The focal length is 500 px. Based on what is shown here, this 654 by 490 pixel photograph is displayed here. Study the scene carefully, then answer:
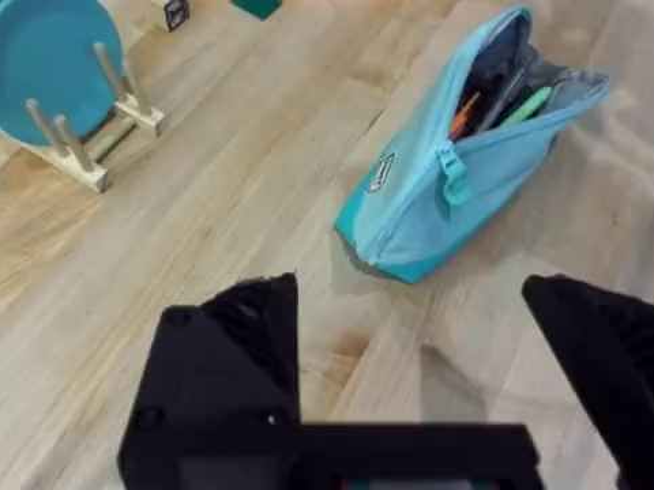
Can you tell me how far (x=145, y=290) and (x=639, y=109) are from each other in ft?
1.505

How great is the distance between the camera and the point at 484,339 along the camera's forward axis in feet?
1.173

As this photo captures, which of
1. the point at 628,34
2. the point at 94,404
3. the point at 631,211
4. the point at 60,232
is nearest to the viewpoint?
the point at 94,404

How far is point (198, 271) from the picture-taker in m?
0.359

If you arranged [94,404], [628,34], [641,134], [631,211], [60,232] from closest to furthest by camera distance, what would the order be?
[94,404], [60,232], [631,211], [641,134], [628,34]

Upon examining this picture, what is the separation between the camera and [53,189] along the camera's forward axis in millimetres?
378

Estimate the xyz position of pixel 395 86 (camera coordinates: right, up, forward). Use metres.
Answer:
(0.062, 0.144, 0.455)

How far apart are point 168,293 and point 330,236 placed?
128mm

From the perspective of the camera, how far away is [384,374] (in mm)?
340

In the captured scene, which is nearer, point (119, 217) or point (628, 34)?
point (119, 217)

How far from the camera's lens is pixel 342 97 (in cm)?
44.4

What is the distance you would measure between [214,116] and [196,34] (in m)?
0.099

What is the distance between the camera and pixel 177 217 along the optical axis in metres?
0.377

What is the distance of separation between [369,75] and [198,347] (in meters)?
0.387

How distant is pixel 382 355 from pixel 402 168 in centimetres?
12.9

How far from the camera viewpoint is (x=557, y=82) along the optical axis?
41.0cm

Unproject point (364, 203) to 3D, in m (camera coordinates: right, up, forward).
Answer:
(0.026, 0.030, 0.356)

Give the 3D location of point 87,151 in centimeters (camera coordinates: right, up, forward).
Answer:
(-19.3, 7.5, 39.1)

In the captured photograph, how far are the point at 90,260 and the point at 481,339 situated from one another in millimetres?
288

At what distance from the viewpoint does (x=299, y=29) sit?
18.76 inches

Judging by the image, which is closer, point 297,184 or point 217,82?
point 297,184

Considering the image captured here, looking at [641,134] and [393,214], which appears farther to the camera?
[641,134]

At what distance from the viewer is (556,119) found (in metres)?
0.326
